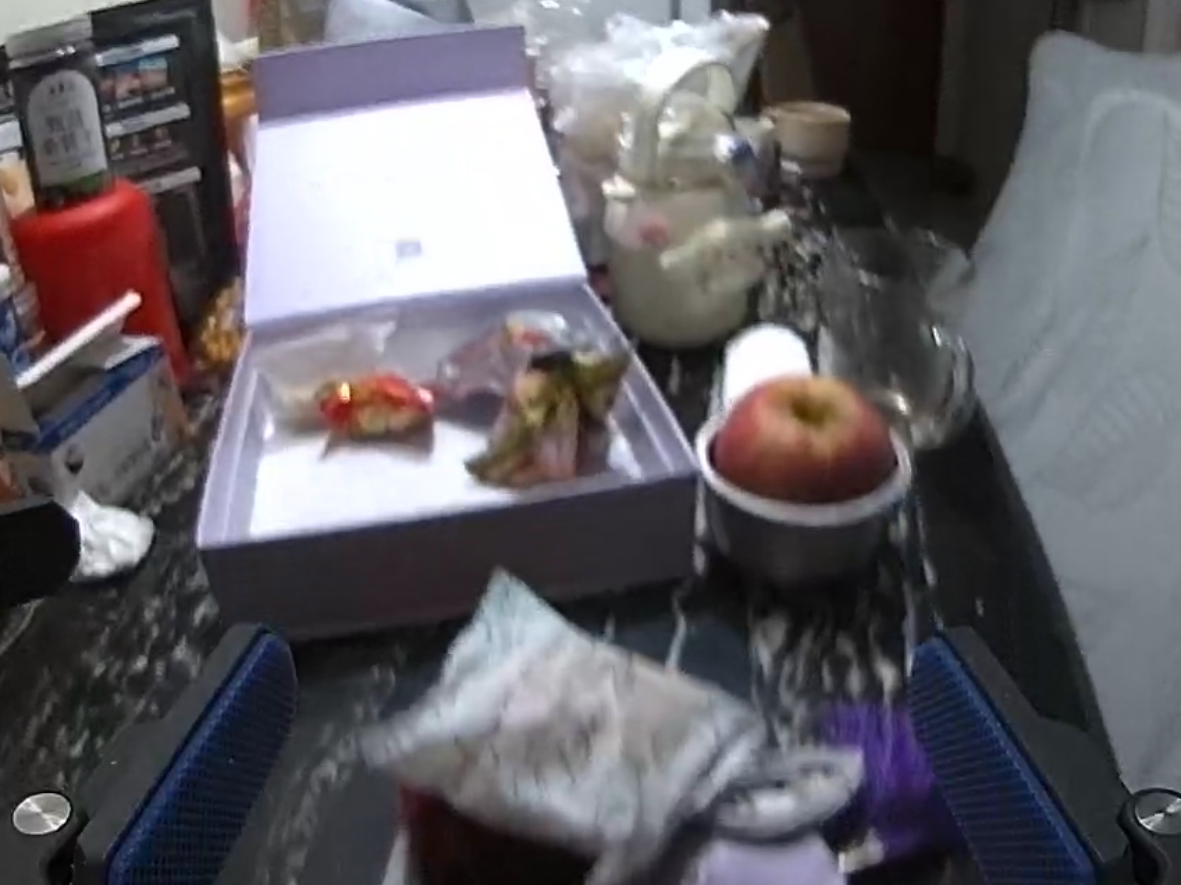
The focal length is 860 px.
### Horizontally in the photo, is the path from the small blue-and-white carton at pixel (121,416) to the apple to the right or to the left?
right

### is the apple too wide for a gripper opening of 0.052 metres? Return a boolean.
true

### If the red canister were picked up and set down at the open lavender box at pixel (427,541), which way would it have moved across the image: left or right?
right

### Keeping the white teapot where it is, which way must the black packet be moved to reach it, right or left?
right

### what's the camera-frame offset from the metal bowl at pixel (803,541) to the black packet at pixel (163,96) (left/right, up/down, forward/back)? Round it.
left 0.40 metres, up 0.28 metres, forward 0.19 metres

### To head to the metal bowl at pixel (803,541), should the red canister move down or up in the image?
down

